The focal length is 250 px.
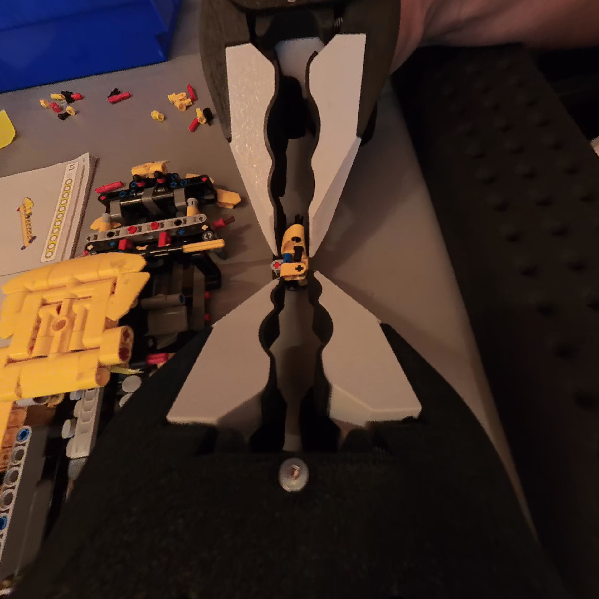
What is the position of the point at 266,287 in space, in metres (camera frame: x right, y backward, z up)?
(-0.016, -0.119, 0.006)

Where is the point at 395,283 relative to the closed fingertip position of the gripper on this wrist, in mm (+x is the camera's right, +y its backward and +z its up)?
(63, -11, -4)

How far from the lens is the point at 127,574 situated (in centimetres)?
3.8

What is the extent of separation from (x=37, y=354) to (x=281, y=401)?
11.1cm

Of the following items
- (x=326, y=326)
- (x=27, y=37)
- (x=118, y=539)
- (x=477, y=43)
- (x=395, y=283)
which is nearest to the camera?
(x=118, y=539)

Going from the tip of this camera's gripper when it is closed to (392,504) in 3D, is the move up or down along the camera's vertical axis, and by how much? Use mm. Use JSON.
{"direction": "down", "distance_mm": 52}

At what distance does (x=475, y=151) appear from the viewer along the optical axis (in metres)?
0.170

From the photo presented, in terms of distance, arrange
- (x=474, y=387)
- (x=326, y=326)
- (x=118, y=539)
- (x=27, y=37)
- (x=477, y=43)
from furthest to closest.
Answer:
(x=27, y=37), (x=477, y=43), (x=474, y=387), (x=326, y=326), (x=118, y=539)

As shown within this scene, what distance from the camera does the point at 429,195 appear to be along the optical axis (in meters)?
0.186

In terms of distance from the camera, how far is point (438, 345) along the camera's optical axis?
0.481 feet

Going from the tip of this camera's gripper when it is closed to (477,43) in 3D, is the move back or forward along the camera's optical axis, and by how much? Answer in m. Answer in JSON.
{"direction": "forward", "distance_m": 0.054}

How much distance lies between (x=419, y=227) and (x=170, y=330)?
0.178 metres

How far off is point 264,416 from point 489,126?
23.5 centimetres

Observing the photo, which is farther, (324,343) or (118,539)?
(324,343)

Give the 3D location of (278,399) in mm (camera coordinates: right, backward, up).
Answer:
(-12, -145, -58)

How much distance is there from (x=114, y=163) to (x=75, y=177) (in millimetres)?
38

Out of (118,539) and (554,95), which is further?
(554,95)

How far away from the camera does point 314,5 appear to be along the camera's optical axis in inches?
4.34

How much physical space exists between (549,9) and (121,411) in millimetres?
359

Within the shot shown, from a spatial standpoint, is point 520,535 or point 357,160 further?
point 357,160

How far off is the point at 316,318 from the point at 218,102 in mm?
121

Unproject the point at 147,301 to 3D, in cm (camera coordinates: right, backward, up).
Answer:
(-9.1, -15.1, -0.1)

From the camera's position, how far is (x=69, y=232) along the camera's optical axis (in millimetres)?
215

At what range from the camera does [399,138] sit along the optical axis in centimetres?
21.0

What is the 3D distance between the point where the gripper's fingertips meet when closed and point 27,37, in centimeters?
41.7

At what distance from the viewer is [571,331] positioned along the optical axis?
0.399 feet

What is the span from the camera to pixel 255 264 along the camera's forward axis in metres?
0.183
